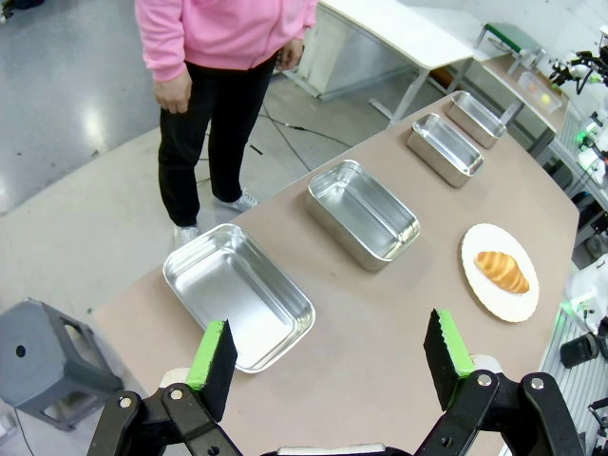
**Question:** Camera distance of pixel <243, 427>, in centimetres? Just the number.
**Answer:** 37.7

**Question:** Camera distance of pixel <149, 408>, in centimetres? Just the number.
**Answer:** 9.0

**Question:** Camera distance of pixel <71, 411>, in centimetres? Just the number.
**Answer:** 91.9

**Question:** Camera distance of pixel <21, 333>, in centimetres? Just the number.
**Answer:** 67.1

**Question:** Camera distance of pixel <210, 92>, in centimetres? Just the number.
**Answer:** 84.9

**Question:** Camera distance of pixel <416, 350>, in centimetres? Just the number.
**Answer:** 49.8

